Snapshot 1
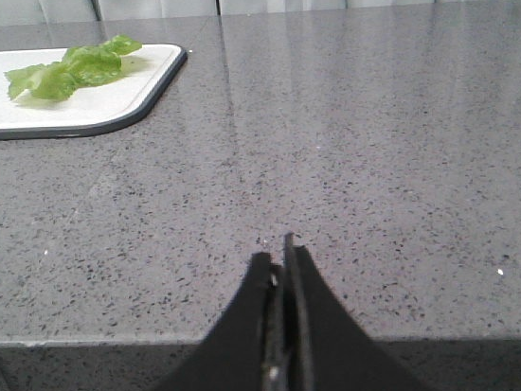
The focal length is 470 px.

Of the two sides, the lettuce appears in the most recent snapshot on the left.
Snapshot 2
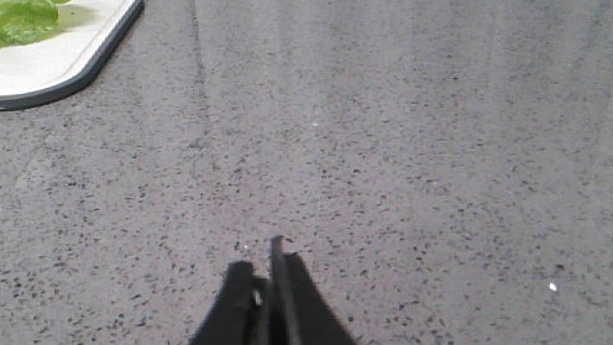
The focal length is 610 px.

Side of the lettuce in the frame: left.
